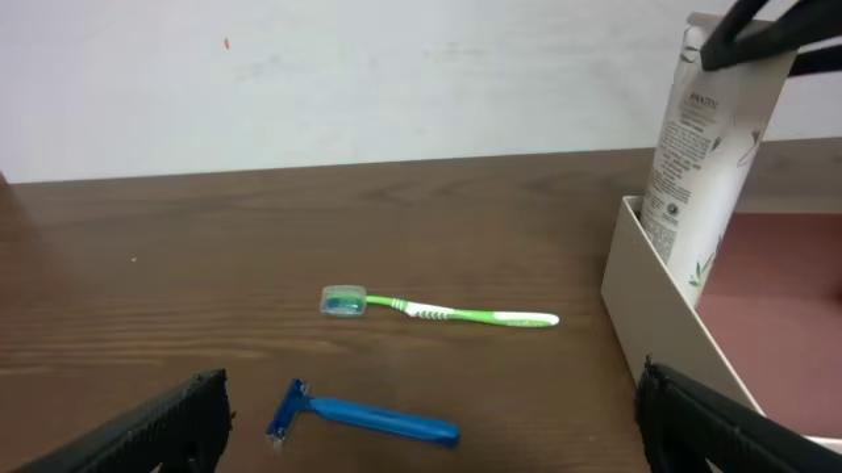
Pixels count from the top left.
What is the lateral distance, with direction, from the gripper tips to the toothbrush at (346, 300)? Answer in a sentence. In the left-right direction, the toothbrush at (346, 300) is displaced from the claw by 6.2 cm to the left.
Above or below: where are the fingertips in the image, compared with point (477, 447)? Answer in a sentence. In the image, the fingertips are above point (477, 447).
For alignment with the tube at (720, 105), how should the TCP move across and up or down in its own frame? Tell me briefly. You'd move 15.2 cm to the right and 3.8 cm up.
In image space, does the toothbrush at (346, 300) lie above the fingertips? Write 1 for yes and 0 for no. 1.
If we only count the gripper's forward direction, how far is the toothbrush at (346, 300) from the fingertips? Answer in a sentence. Looking down the gripper's axis, the fingertips are behind the toothbrush at (346, 300) by 21.6 cm.
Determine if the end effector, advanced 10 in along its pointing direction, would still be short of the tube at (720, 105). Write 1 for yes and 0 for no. 0
